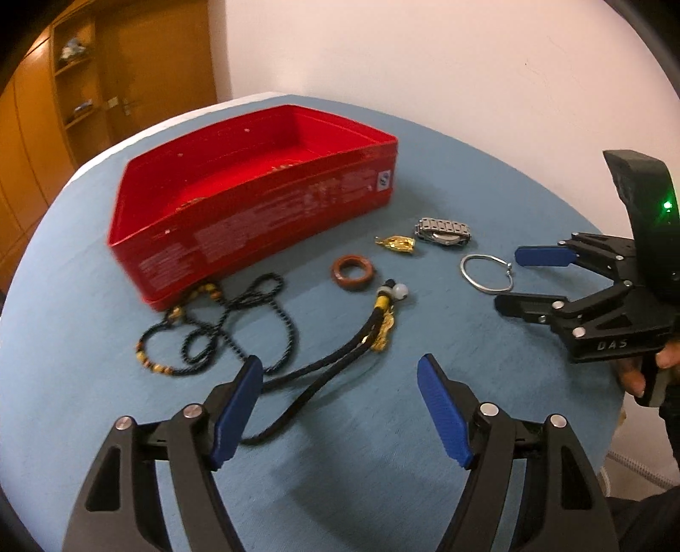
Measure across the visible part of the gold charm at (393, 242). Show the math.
Physical size ≈ 3.1 cm
Opposite edges: (375, 240), (414, 246)
Size in the image = √((414 − 375)² + (246 − 240)²) = 39 px
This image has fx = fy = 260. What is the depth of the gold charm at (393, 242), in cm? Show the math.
Depth = focal length × physical size ÷ size in the image = 260 × 3.1 ÷ 39 = 20.7 cm
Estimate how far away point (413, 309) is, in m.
0.165
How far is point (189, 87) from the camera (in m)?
1.556
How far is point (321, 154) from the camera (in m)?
0.320
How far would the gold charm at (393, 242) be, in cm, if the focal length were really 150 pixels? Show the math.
Depth = focal length × physical size ÷ size in the image = 150 × 3.1 ÷ 39 = 11.9 cm
